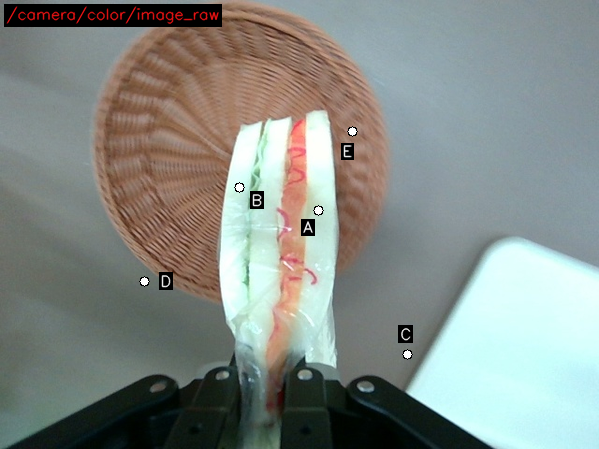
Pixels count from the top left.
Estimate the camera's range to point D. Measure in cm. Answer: 45.6
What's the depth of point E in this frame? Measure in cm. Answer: 35.9
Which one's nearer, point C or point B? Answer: point B
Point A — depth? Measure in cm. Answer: 14.9
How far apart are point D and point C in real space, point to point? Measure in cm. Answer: 34.4
